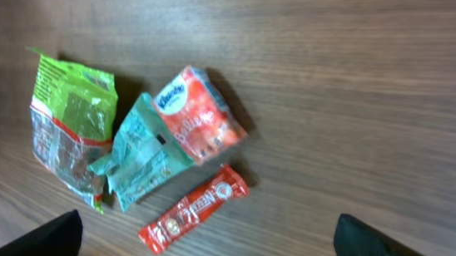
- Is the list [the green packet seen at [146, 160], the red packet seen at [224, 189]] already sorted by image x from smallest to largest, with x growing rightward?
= yes
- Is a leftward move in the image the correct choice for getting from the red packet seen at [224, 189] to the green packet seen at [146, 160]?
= yes
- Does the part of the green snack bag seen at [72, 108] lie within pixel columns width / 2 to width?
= no
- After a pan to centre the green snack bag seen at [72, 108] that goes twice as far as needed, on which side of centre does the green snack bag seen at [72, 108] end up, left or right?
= right
